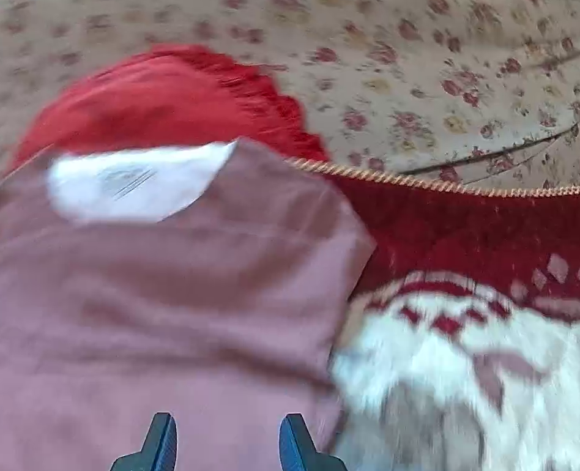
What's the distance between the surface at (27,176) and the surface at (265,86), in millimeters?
Roughly 280mm.
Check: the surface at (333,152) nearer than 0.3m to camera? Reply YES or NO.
NO.
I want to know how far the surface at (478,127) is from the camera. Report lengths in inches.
Around 16.1in.
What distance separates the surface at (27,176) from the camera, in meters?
Roughly 0.329m from the viewpoint.
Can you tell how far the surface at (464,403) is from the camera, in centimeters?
It's 20.8cm away.
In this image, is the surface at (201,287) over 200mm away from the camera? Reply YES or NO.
YES.
